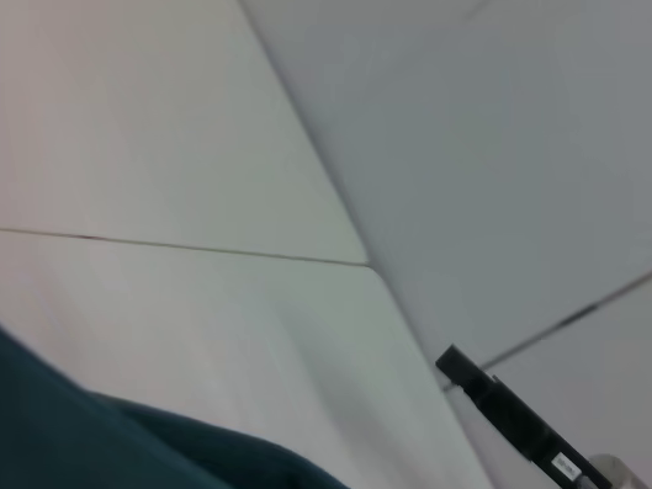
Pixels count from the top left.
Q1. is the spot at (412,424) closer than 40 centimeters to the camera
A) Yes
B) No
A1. B) No

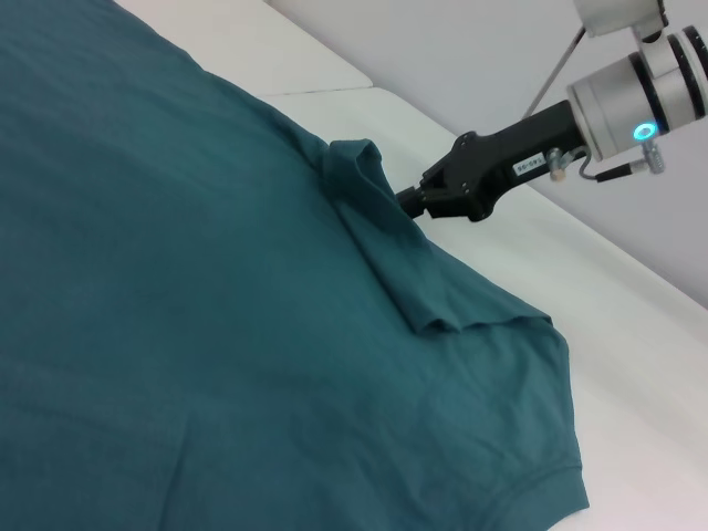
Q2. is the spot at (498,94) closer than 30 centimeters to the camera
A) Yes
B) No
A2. B) No

